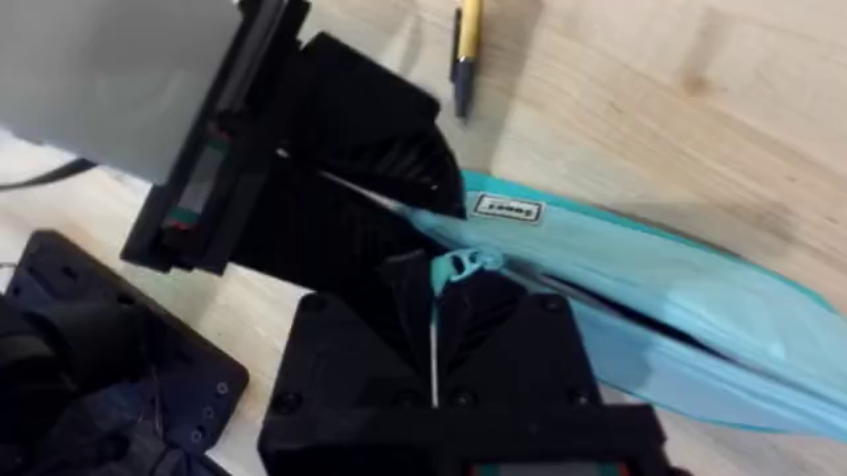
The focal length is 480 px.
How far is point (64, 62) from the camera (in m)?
0.10
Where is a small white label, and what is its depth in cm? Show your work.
Location: (500, 206)
Edges: (476, 203), (541, 214)
Size in pixels = √((541 - 476)² + (214 - 203)²) = 66 px
True size ≈ 3.2 cm
Distance = focal length · true size / size in pixels = 480 · 3.2 / 66 = 23.3 cm
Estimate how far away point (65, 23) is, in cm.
9.5
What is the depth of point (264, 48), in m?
0.14
